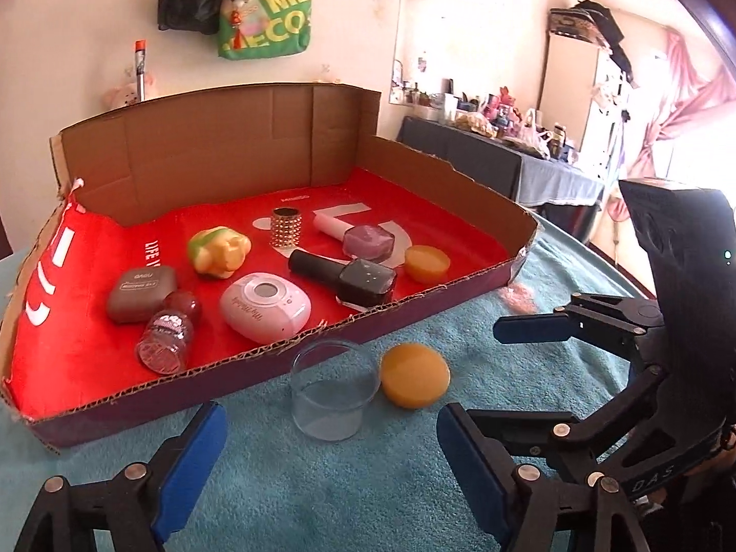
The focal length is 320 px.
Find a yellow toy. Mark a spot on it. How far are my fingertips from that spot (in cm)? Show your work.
Where the fingertips would meet: at (329, 404), depth ≈ 13.1 cm
Yellow toy: at (219, 249), depth ≈ 19.9 cm
Ahead = object depth − fingertip depth = 19.9 − 13.1 = 6.8 cm
Right of the fingertips ≈ -7.4 cm
Down from the fingertips ≈ -8.3 cm
Total distance = √(ahead² + right² + down²) = √(6.8² + (-7.4)² + (-8.3)²) = 13.0 cm
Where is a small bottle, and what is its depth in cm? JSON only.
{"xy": [172, 334], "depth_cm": 14.8}
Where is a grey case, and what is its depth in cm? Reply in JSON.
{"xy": [141, 293], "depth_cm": 18.0}
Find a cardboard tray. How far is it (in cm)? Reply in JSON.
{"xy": [251, 369], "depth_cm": 14.1}
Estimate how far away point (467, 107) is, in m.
1.193
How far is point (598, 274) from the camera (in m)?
0.297
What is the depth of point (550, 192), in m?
1.022
